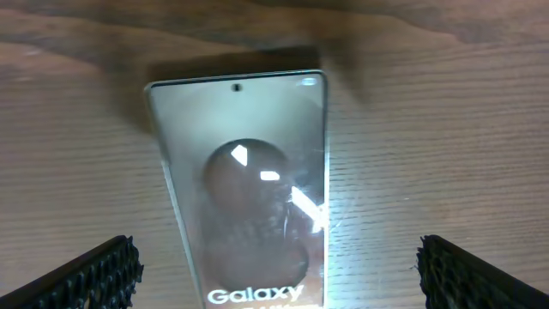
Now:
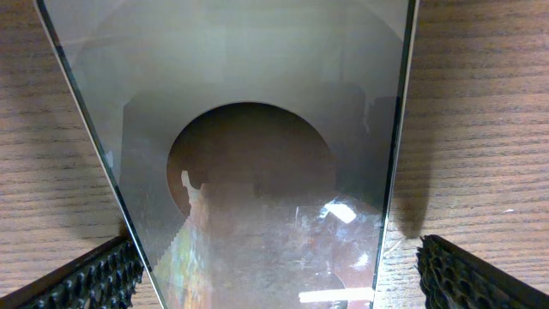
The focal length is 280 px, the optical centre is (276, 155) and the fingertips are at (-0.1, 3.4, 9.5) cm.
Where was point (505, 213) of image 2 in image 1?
[404, 200]
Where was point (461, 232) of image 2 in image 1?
[379, 213]
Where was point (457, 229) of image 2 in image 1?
[376, 212]
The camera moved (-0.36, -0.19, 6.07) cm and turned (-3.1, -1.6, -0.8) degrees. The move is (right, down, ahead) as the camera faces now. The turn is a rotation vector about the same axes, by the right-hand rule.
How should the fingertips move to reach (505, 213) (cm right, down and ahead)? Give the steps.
Same point in image 1: (404, 200)
Lens distortion: small
Corrected for the turn = (404, 200) rotated by (3.1, 1.6, 0.8) degrees = (412, 187)
Shift in x = 412 - 505 = -93 px
Pixels from centre = 412 - 276 = 136 px
Depth = (focal length × move right - pixels from centre × move ahead) / shift = (280 × (-0.36) - 136 × 6.07) / (-93) = (-100.8 - 825.52) / (-93) = -926.32 / (-93) = 10.0 cm
Right of the camera ≈ 8.3 cm
Down from the camera ≈ 2.1 cm
Offset = (right, down, depth) - fingertips = (8.3, 2.1, 10.0) - (-0.1, 3.4, 9.5) = (8.4, -1.3, 0.5) cm
Between the fingers? no
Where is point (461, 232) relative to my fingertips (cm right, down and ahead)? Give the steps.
Same point in image 1: (379, 213)
Lens distortion: small
Corrected for the turn = (379, 213) rotated by (3.1, 1.6, 0.8) degrees = (386, 199)
Shift in x = 386 - 461 = -75 px
Pixels from centre = 386 - 276 = 110 px
Depth = (focal length × move right - pixels from centre × move ahead) / shift = (280 × (-0.36) - 110 × 6.07) / (-75) = (-100.8 - 667.7) / (-75) = -768.5 / (-75) = 10.2 cm
Right of the camera = (x - centre x) × depth / focal length = (461 - 276) × 10.2 / 280 = 6.7 cm
Down from the camera = (y - centre y) × depth / focal length = (232 - 155) × 10.2 / 280 = 2.8 cm
Offset = (right, down, depth) - fingertips = (6.7, 2.8, 10.2) - (-0.1, 3.4, 9.5) = (6.8, -0.6, 0.7) cm
Between the fingers? no
